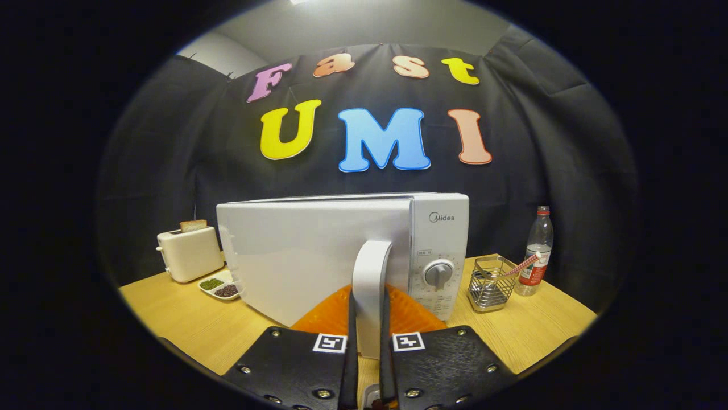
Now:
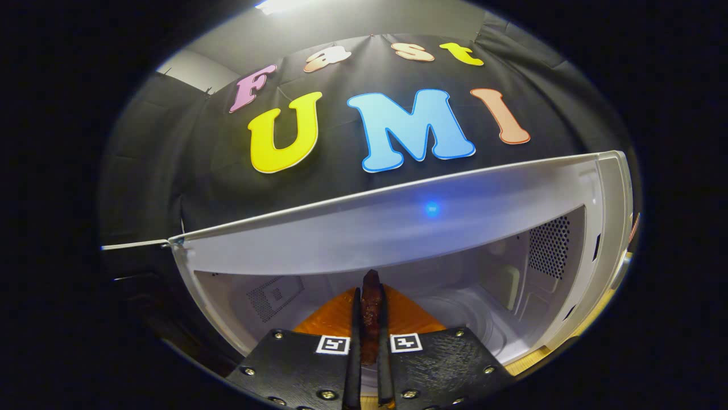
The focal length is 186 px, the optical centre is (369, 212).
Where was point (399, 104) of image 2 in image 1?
[377, 120]
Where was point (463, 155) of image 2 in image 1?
[418, 168]
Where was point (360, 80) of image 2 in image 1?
[355, 92]
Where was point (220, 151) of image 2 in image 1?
[236, 135]
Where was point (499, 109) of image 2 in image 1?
[470, 131]
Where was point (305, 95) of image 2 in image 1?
[307, 101]
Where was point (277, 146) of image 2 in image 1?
[281, 139]
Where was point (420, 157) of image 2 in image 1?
[381, 165]
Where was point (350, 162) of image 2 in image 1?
[333, 160]
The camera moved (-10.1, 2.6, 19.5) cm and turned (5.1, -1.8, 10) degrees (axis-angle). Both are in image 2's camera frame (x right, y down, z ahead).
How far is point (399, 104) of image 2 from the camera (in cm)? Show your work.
Match in image 1: (377, 120)
Lens distortion: too large to triangulate
Depth by eye ≈ 47.8 cm
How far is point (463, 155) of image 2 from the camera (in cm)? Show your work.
Match in image 1: (418, 168)
Lens distortion: too large to triangulate
Depth by eye ≈ 44.8 cm
